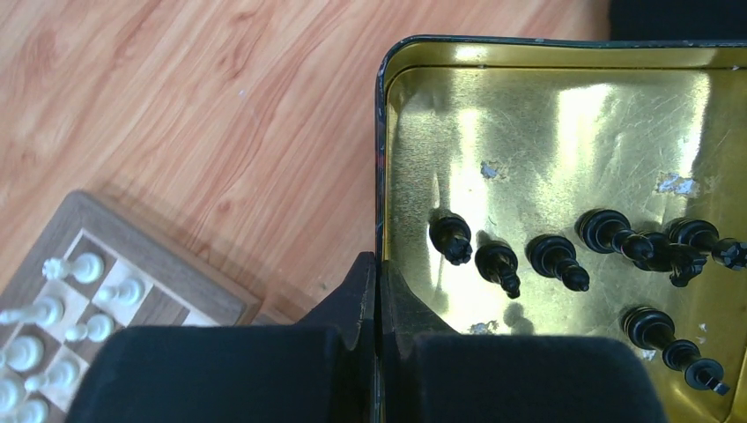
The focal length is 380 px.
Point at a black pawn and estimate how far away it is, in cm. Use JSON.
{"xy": [551, 251], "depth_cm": 16.5}
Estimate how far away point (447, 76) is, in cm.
15.4
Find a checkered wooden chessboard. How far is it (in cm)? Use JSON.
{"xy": [193, 297], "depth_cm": 22.8}
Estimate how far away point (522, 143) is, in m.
0.161
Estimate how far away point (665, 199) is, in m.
0.165
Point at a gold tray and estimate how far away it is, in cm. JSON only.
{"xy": [589, 122], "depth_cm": 15.8}
